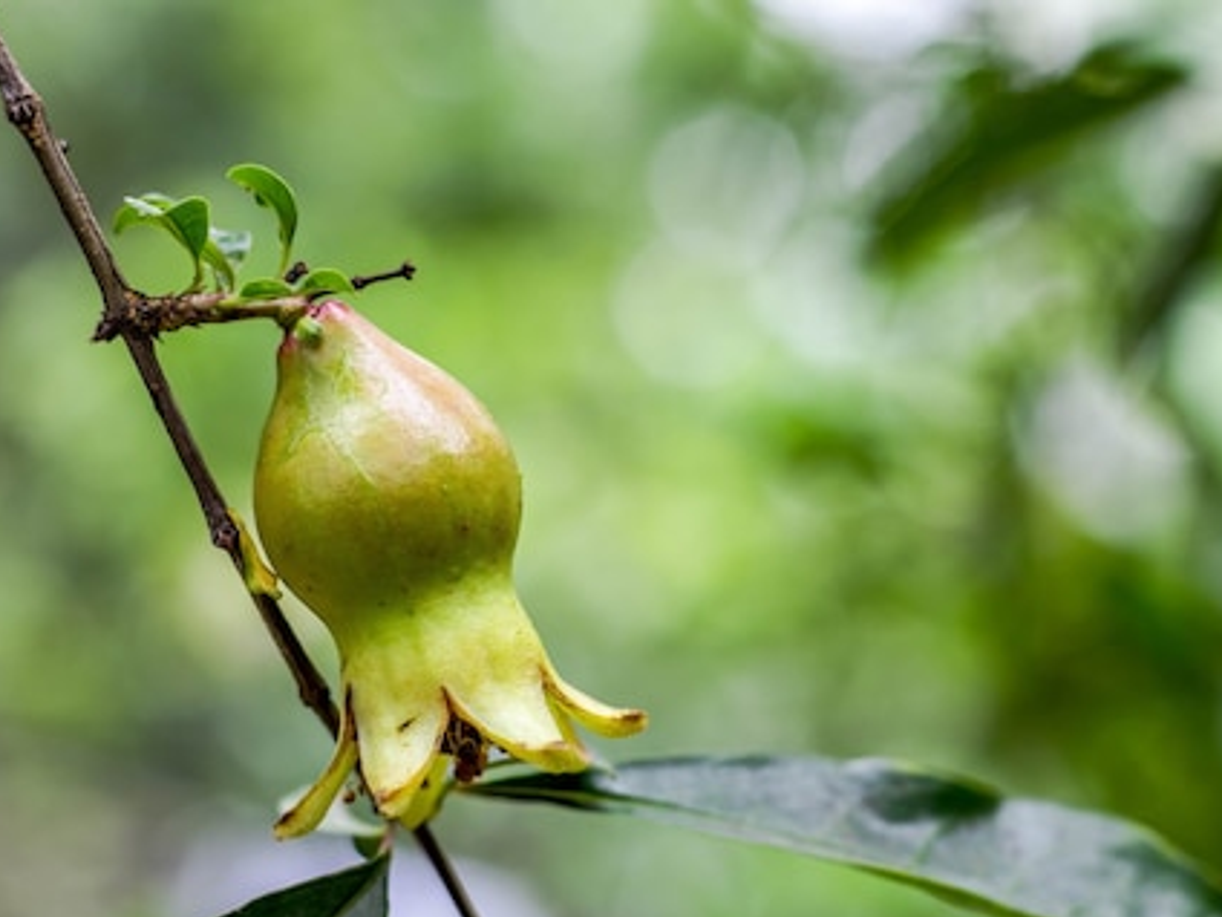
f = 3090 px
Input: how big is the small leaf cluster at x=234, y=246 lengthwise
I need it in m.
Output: Looks like 0.018m.
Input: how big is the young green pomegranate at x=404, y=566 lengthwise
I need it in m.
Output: Looks like 0.039m.
